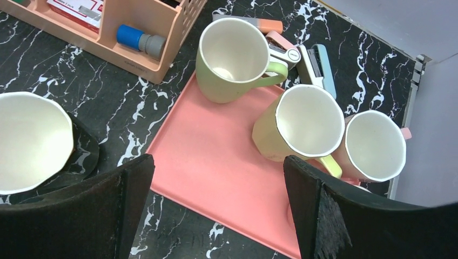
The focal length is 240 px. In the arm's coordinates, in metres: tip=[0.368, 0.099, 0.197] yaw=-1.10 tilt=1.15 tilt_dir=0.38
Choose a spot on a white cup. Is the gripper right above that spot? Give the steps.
White cup: pixel (35, 121)
Going straight down, the gripper lands at: (195, 178)
Gap right in the picture ≈ -0.144 m
Gap up in the picture ≈ 0.039 m
Picture right, in the arm's axes = (cos(yaw), sin(yaw)) = (cos(-1.10), sin(-1.10)) = (0.454, -0.891)
Picture up, in the arm's axes = (-sin(yaw), cos(yaw)) = (0.891, 0.454)
Move = gap right × picture right + gap up × picture up = -0.144 × (0.454, -0.891) + 0.039 × (0.891, 0.454) = (-0.031, 0.146) m
Target = tip + move = (0.368, 0.099) + (-0.031, 0.146) = (0.337, 0.245) m
Length of the move = √((-0.031)² + 0.146²) = 0.149 m
Lined up (within 0.02 m)? 0.149 ≥ 0.02, so no
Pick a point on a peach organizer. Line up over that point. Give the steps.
Peach organizer: pixel (164, 21)
Going straight down, the gripper lands at: (195, 178)
Gap right in the picture ≈ -0.051 m
Gap up in the picture ≈ 0.191 m
Picture right, in the arm's axes = (cos(yaw), sin(yaw)) = (cos(-1.10), sin(-1.10)) = (0.454, -0.891)
Picture up, in the arm's axes = (-sin(yaw), cos(yaw)) = (0.891, 0.454)
Move = gap right × picture right + gap up × picture up = -0.051 × (0.454, -0.891) + 0.191 × (0.891, 0.454) = (0.147, 0.132) m
Target = tip + move = (0.368, 0.099) + (0.147, 0.132) = (0.515, 0.231) m
Length of the move = √(0.147² + 0.132²) = 0.198 m
Lined up already (within 0.02 m)? 0.198 ≥ 0.02, so no
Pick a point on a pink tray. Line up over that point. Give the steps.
Pink tray: pixel (215, 175)
Going straight down, the gripper lands at: (195, 178)
Gap right in the picture ≈ 0.028 m
Gap up in the picture ≈ 0.004 m
Picture right, in the arm's axes = (cos(yaw), sin(yaw)) = (cos(-1.10), sin(-1.10)) = (0.454, -0.891)
Picture up, in the arm's axes = (-sin(yaw), cos(yaw)) = (0.891, 0.454)
Move = gap right × picture right + gap up × picture up = 0.028 × (0.454, -0.891) + 0.004 × (0.891, 0.454) = (0.016, -0.023) m
Target = tip + move = (0.368, 0.099) + (0.016, -0.023) = (0.384, 0.076) m
Length of the move = √(0.016² + (-0.023)²) = 0.028 m
Lined up already (within 0.02 m)? 0.028 ≥ 0.02, so no
